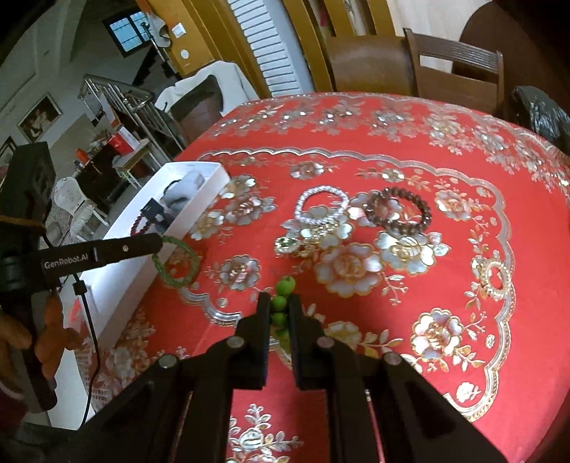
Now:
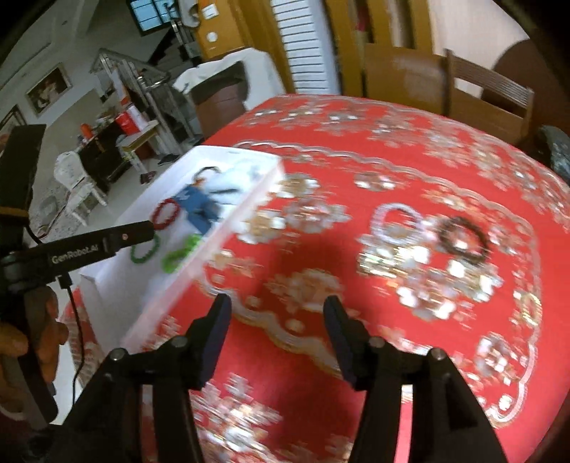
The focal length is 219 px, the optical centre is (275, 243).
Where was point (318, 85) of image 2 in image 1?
[290, 86]
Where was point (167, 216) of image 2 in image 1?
[142, 226]
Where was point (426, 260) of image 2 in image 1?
[348, 236]
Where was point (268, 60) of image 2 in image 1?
[237, 69]
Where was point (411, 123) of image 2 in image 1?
[360, 107]
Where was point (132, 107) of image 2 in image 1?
[122, 128]
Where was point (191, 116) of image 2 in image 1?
[177, 131]
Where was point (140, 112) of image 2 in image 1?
[130, 132]
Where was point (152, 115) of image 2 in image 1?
[142, 134]
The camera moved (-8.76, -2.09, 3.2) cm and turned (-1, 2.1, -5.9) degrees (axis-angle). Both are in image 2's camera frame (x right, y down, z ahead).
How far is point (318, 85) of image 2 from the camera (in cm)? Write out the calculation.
In image 1: (290, 86)
Lens distortion: too large to triangulate
Depth ≈ 87.3 cm
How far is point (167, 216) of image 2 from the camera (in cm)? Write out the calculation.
In image 1: (142, 226)
Lens distortion: too large to triangulate
Depth ≈ 31.8 cm
